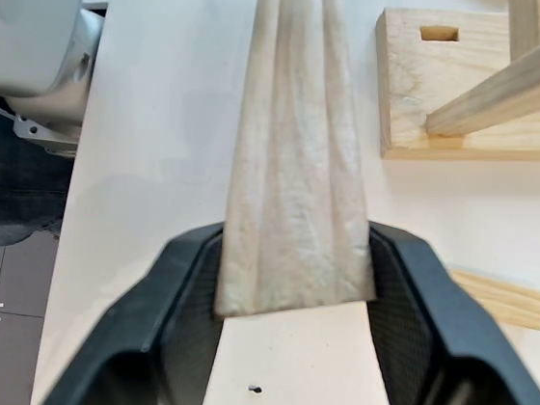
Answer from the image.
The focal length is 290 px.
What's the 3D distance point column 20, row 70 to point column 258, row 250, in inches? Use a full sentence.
Taking depth into account, point column 20, row 70 and point column 258, row 250 are 9 inches apart.
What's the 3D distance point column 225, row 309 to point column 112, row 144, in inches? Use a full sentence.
Taking depth into account, point column 225, row 309 and point column 112, row 144 are 10 inches apart.
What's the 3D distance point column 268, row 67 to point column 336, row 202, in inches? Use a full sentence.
Taking depth into account, point column 268, row 67 and point column 336, row 202 are 2 inches apart.
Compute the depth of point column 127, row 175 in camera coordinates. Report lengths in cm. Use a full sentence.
The distance between the lens and point column 127, row 175 is 27 centimeters.
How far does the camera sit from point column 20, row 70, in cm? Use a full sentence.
The camera sees point column 20, row 70 at a depth of 20 centimeters.
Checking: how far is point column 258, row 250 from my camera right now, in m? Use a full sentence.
The z-distance from the camera to point column 258, row 250 is 0.07 meters.
